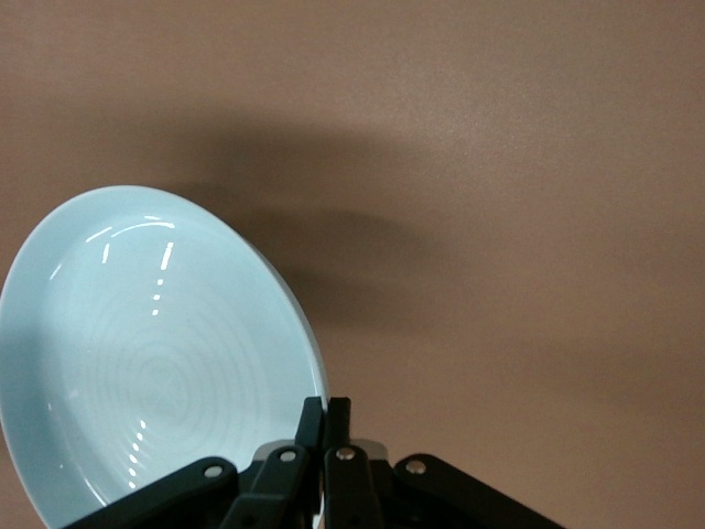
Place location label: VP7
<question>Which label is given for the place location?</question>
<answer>VP7</answer>
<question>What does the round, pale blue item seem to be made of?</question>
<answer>Glazed ceramic, by the look of it</answer>
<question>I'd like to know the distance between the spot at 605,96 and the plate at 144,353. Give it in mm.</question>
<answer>259</answer>
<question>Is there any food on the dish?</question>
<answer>No, the dish is empty.</answer>
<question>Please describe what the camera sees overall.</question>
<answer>A black two-fingered gripper is at the bottom of the view, at the rim of a shiny, pale blue plate that is tilted up. Behind it is a plain brown surface with soft shadows across it.</answer>
